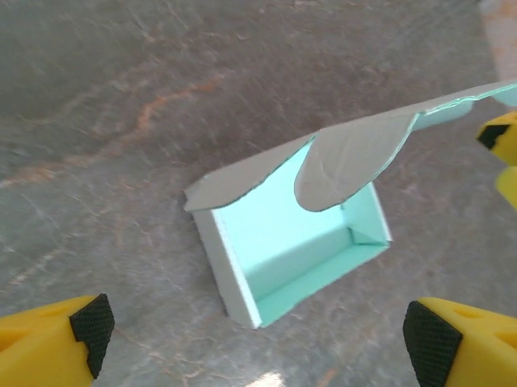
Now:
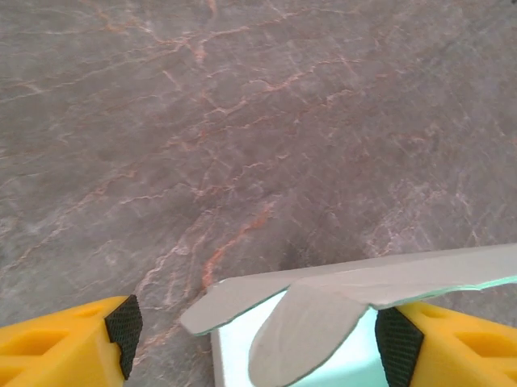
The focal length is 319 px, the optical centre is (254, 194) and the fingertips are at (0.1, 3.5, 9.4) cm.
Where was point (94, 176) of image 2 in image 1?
out of view
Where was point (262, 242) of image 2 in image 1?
[206, 106]
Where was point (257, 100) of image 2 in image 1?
out of view
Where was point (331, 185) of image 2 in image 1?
[284, 80]
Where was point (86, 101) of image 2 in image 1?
out of view
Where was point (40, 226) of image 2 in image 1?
out of view
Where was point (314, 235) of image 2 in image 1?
[259, 118]
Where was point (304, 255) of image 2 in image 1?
[245, 132]
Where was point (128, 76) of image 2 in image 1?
out of view
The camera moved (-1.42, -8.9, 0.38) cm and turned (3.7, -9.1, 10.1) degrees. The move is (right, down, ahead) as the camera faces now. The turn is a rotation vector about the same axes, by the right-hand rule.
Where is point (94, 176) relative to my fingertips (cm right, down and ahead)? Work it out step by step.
In image 1: out of view, so can't triangulate
Depth by eye: about 23.1 cm
Right of the camera = (x - centre x) * depth / focal length = (94 - 254) * 23.1 / 319 = -11.6 cm
Down from the camera = (y - centre y) * depth / focal length = (176 - 194) * 23.1 / 319 = -1.3 cm
From the fingertips = (right, down, depth) - fingertips = (-11.6, -1.3, 23.1) - (0.1, 3.5, 9.4) = (-11.7, -4.8, 13.7) cm
Between the fingers? no
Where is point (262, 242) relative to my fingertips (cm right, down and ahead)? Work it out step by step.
In image 1: (206, 106)
Lens distortion: small
Corrected for the turn = (206, 106) rotated by (-3.7, 9.1, -10.1) degrees = (245, 134)
Parallax in y = 134 - 242 = -108 px
Pixels from centre = 134 - 194 = -60 px
Depth = (focal length * move down - pixels from centre * move ahead) / parallax = (319 * (-8.9) - (-60) * 0.38) / (-108) = (-2839.1 - (-22.8)) / (-108) = -2816.3 / (-108) = 26.1 cm
Right of the camera = (x - centre x) * depth / focal length = (262 - 254) * 26.1 / 319 = 0.7 cm
Down from the camera = (y - centre y) * depth / focal length = (242 - 194) * 26.1 / 319 = 3.9 cm
From the fingertips = (right, down, depth) - fingertips = (0.7, 3.9, 26.1) - (0.1, 3.5, 9.4) = (0.6, 0.4, 16.7) cm
Between the fingers? no
